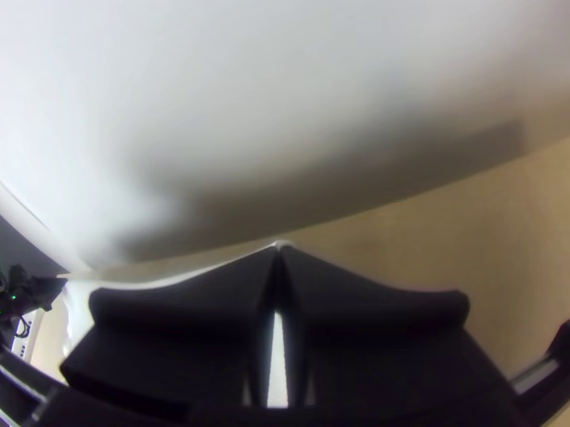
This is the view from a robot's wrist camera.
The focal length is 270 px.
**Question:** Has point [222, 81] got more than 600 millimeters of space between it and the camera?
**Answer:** No

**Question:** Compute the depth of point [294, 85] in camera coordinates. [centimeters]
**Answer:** About 35.8 centimeters

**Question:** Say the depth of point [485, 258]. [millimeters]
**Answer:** About 179 millimeters

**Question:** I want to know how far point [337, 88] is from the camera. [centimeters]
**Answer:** About 35.7 centimeters

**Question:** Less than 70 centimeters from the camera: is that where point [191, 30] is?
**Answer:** Yes

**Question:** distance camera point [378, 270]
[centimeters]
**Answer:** About 22.9 centimeters

